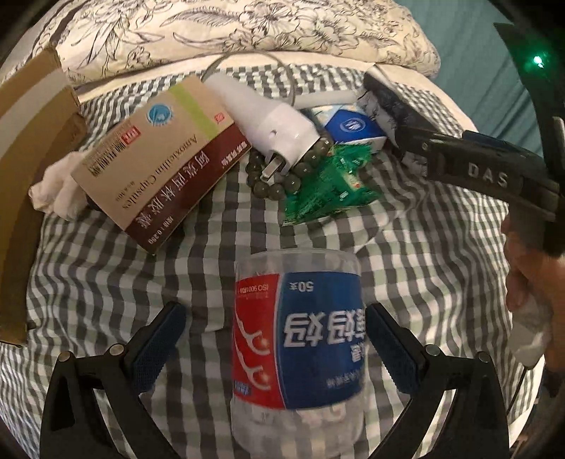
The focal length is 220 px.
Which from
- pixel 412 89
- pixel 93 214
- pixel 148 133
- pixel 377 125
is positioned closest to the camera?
pixel 148 133

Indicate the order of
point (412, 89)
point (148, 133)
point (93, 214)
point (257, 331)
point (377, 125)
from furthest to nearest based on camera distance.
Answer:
point (412, 89), point (377, 125), point (93, 214), point (148, 133), point (257, 331)

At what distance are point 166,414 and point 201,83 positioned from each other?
212mm

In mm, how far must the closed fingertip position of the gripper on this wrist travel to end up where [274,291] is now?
58

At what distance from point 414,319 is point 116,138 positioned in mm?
215

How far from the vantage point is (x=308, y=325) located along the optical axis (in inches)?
2.73

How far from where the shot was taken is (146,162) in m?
0.10

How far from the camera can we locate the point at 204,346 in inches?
4.29

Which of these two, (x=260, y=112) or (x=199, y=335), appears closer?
(x=199, y=335)

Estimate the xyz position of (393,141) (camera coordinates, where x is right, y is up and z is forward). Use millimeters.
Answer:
(112, 95, 167)

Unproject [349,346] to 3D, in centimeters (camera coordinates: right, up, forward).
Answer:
(2.7, -3.7, 6.9)

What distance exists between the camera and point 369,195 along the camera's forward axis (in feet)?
0.43

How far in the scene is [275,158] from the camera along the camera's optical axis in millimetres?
143

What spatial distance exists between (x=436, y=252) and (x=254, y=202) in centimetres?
15.6

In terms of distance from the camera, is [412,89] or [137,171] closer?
[137,171]

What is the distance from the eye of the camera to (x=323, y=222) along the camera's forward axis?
0.465 ft

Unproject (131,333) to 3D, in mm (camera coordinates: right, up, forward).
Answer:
(-85, -54, 102)

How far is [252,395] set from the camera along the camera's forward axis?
66 millimetres

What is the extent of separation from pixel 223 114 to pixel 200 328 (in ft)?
0.45

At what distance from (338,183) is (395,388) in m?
0.14

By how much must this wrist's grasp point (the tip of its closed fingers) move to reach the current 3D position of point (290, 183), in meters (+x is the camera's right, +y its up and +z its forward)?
(0.011, 0.076, 0.016)

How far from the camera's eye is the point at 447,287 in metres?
0.13

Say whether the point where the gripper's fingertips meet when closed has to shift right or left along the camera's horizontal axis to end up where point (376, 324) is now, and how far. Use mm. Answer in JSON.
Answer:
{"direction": "right", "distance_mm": 50}

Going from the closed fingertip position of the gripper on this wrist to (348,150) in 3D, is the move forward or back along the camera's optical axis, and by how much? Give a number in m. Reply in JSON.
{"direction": "forward", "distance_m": 0.022}

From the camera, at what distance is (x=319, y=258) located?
8.0 centimetres
